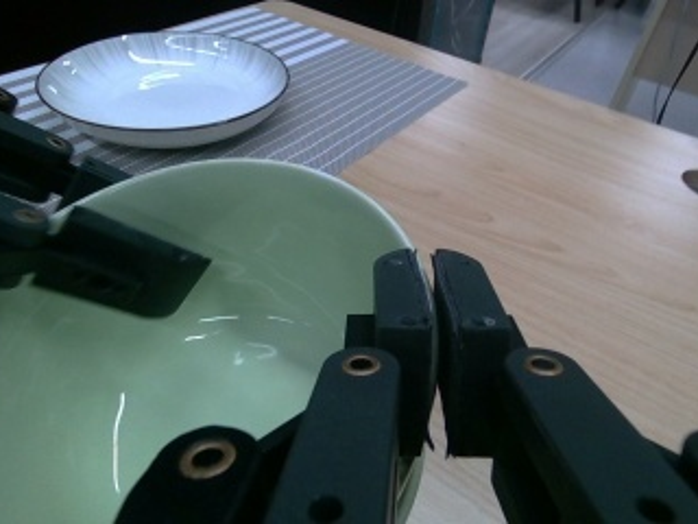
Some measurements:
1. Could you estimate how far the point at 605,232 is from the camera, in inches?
12.5 inches.
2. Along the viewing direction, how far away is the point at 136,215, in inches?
Depth: 5.2 inches.
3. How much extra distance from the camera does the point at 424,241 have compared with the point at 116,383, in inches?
I'd say 5.9 inches.
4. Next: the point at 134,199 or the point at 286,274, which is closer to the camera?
The point at 134,199, it seems.
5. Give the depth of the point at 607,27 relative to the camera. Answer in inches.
Somewhere near 109.2 inches.
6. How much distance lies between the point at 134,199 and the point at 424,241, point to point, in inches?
Looks like 8.0 inches.
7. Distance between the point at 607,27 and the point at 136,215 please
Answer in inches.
134.7 inches
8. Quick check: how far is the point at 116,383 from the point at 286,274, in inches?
approx 2.4 inches
